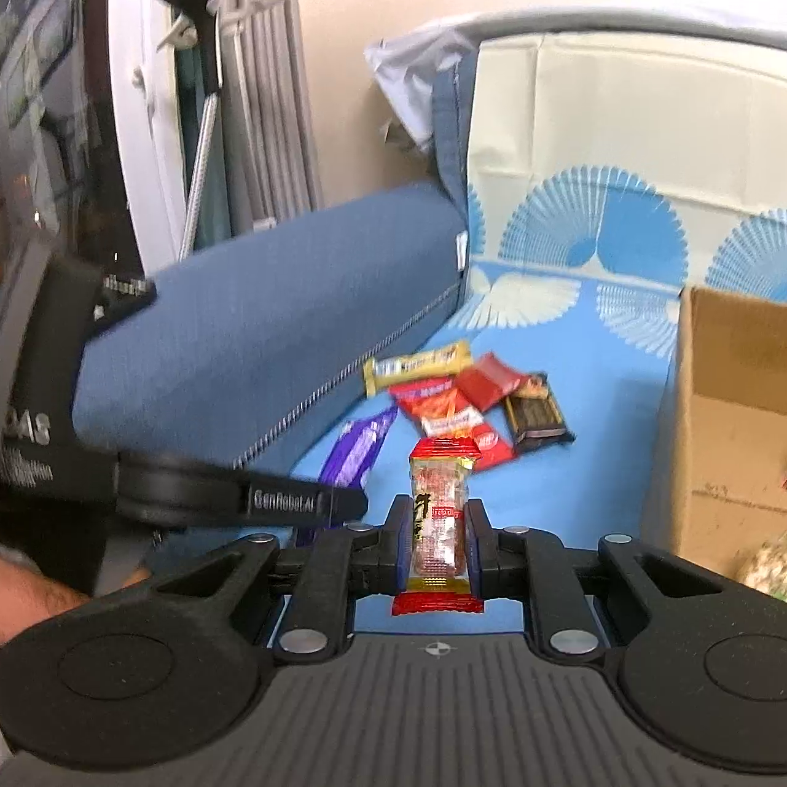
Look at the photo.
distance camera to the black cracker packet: 39.5 centimeters
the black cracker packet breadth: 4.8 centimeters
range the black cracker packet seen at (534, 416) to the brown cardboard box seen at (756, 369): 21.3 centimeters
